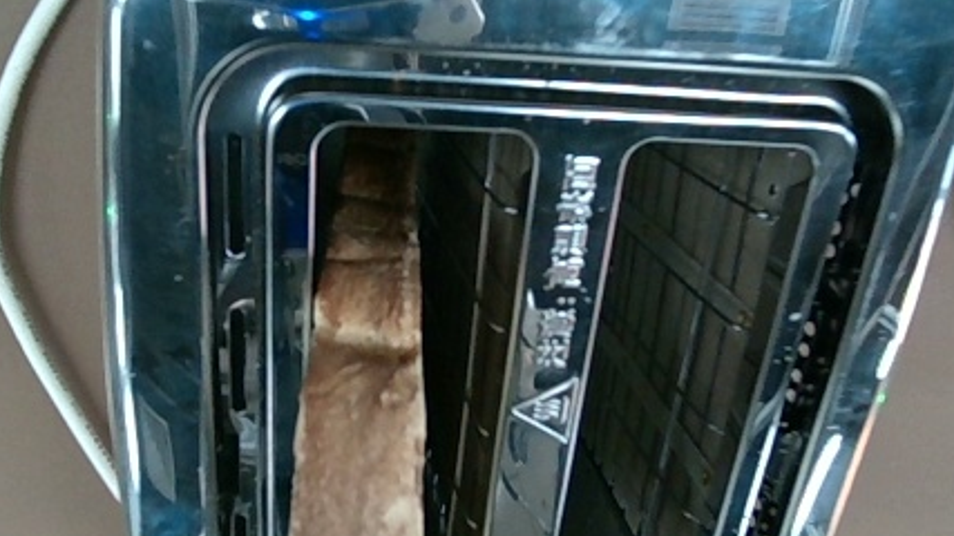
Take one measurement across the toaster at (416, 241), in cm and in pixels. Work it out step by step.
Physical span ≈ 15.0 cm
Opposite edges: (106, 241), (932, 241)
Apparent span = 932 - 106 = 826 px
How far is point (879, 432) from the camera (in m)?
0.42
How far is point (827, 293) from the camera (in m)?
0.17
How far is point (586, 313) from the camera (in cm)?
15.7
